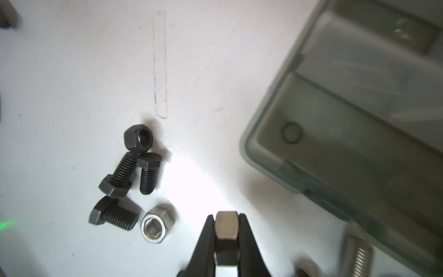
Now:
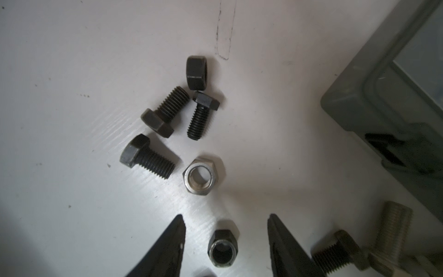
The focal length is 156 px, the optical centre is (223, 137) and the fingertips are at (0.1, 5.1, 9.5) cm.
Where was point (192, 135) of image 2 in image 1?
[143, 192]
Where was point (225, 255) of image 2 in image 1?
out of view
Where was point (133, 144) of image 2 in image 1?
[96, 208]
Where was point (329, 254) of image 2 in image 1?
out of view
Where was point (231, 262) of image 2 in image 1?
out of view
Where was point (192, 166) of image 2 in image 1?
[145, 218]
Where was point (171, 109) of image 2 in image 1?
[122, 174]
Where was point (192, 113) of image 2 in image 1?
[140, 173]
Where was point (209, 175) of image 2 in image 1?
[161, 224]
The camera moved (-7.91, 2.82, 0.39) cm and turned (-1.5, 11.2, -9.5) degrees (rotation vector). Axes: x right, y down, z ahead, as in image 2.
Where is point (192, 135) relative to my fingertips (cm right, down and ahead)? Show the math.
Same point in image 1: (143, 192)
Lens distortion: small
Corrected for the turn = (143, 192) rotated by (1.5, -11.2, 9.5) degrees = (91, 176)
Parallax in x = 91 − 192 = -101 px
Pixels from centre = 91 − 223 = -132 px
Depth = (focal length × move right − pixels from centre × move ahead) / parallax = (156 × (-7.91) − (-132) × 0.39) / (-101) = (-1233.96 − (-51.48)) / (-101) = -1182.48 / (-101) = 11.7 cm
Right of the camera = (x − centre x) × depth / focal length = (192 − 223) × 11.7 / 156 = -2.3 cm
Down from the camera = (y − centre y) × depth / focal length = (135 − 137) × 11.7 / 156 = -0.1 cm
From the fingertips = (right, down, depth) − fingertips = (-2.3, -0.1, 11.7) − (0.1, 5.1, 9.5) = (-2.4, -5.2, 2.2) cm
Between the fingers? no
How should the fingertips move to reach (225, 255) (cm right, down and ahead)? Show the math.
Same point in image 1: out of view, so can't triangulate
Estimated depth ≈ 11.9 cm
Right of the camera ≈ 0.1 cm
Down from the camera ≈ 8.4 cm
From the fingertips = (right, down, depth) − fingertips = (0.1, 8.4, 11.9) − (0.1, 5.1, 9.5) = (0.0, 3.3, 2.4) cm
Between the fingers? no
